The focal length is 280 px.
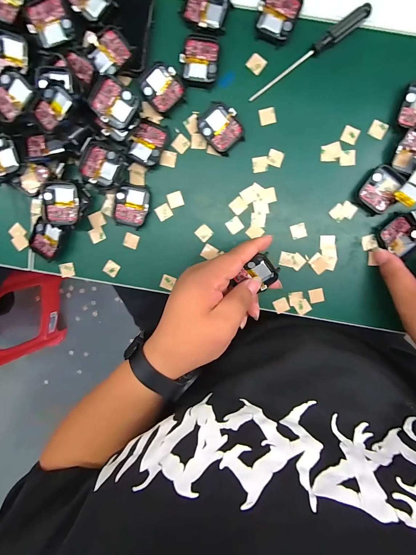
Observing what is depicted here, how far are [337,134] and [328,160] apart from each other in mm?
27

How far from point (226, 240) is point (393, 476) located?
24.4 cm

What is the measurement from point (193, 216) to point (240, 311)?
0.12 m

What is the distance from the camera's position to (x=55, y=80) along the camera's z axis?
26.1 centimetres

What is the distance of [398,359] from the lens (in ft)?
1.16

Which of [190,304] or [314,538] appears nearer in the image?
[314,538]

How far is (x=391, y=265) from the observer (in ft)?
0.94

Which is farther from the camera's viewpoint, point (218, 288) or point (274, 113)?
point (274, 113)

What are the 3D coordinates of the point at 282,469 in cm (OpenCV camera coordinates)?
(5.3, 13.7, 20.0)

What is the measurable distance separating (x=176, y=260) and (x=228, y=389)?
0.15 metres

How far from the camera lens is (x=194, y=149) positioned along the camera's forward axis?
299mm

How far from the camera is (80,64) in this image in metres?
0.27

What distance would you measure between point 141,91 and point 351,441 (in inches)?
15.06

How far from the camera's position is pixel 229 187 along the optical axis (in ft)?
0.99

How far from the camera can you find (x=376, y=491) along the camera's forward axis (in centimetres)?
19.1

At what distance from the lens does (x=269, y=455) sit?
0.685ft

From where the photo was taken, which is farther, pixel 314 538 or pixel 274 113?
pixel 274 113

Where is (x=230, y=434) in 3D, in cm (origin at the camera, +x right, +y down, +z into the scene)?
(1.7, 12.5, 22.3)

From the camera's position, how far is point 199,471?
19.8 centimetres

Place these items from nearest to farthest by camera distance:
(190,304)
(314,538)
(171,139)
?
(314,538)
(190,304)
(171,139)

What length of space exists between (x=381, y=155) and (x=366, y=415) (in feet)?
0.86

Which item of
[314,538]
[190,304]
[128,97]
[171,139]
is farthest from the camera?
[171,139]

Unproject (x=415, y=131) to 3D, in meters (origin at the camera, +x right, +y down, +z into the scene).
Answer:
(0.205, -0.144, 0.276)
